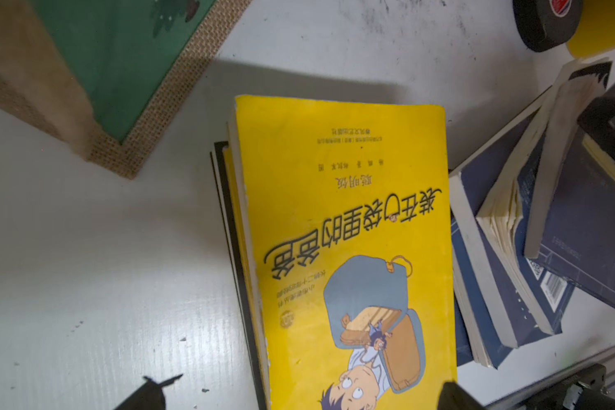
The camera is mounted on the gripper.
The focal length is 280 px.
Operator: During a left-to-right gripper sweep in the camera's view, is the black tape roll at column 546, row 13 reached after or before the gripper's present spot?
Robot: after
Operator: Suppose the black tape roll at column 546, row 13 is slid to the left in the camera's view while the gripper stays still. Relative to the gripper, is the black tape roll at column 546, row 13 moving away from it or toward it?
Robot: toward it
